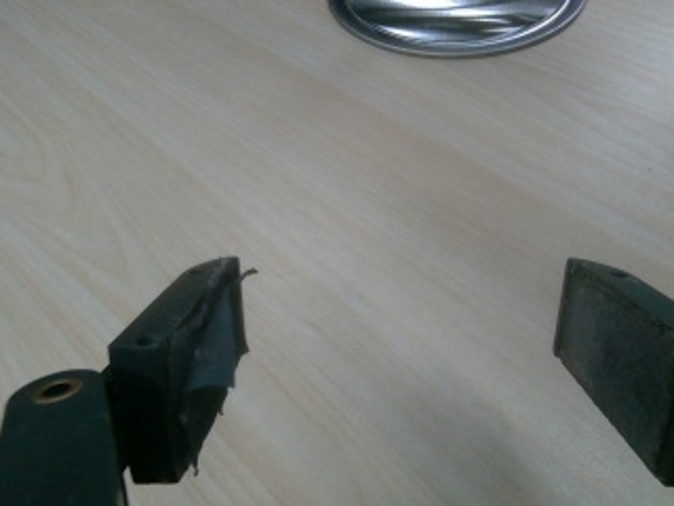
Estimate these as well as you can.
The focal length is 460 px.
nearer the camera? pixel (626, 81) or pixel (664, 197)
pixel (664, 197)
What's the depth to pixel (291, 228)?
7.1 inches
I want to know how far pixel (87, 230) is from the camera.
7.6 inches
